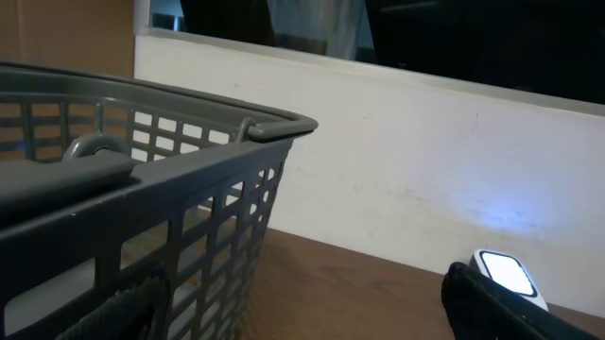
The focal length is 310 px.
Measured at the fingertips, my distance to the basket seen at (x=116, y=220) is 5.5 cm.
